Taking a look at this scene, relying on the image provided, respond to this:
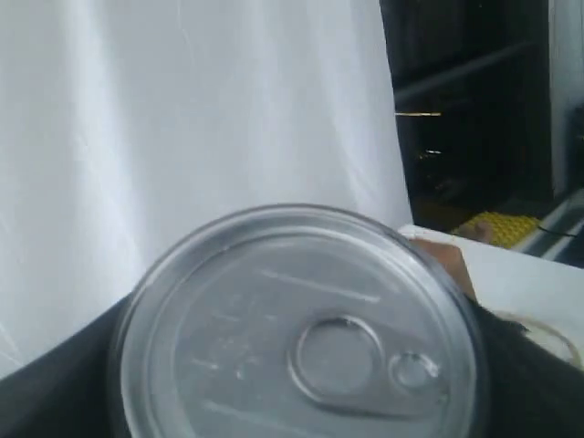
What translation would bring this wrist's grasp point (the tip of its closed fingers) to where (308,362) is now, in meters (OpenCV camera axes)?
(0.001, -0.003, -0.040)

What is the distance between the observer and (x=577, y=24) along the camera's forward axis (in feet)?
6.99

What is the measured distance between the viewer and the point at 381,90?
96.4 centimetres

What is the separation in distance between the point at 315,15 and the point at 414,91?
3.526 feet

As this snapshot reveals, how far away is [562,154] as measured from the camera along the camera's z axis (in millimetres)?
2317

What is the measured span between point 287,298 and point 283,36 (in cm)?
79.7

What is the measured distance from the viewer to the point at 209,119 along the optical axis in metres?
0.77

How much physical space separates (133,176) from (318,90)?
0.40m

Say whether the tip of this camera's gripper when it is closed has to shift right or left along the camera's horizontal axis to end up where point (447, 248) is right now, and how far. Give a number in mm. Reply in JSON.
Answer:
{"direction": "right", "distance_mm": 126}

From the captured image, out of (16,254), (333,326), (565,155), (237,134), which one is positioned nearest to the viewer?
(333,326)

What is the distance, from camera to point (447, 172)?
9.027 feet

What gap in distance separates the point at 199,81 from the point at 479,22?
194.0cm

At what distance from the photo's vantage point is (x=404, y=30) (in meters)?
2.07

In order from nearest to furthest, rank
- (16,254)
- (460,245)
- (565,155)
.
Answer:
1. (16,254)
2. (460,245)
3. (565,155)

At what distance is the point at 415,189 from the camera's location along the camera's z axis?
281.6cm

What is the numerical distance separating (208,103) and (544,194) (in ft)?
7.18

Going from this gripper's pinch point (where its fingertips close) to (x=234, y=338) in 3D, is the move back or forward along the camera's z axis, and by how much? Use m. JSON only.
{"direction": "back", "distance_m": 0.035}

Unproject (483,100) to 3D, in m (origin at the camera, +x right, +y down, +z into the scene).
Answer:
(1.020, -0.519, 2.408)

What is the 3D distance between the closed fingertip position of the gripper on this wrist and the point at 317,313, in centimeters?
3.3

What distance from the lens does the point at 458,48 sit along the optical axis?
222.8cm

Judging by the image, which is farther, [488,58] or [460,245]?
[488,58]

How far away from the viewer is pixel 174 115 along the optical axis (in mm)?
729

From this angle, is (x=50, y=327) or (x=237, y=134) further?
(x=237, y=134)

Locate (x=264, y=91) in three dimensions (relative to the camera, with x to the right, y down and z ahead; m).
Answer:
(-0.050, -0.195, 0.823)

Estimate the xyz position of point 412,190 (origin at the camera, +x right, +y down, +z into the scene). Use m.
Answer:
(0.759, -0.051, 2.809)

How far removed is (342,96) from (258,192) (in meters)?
0.27

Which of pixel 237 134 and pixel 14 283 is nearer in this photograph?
pixel 14 283
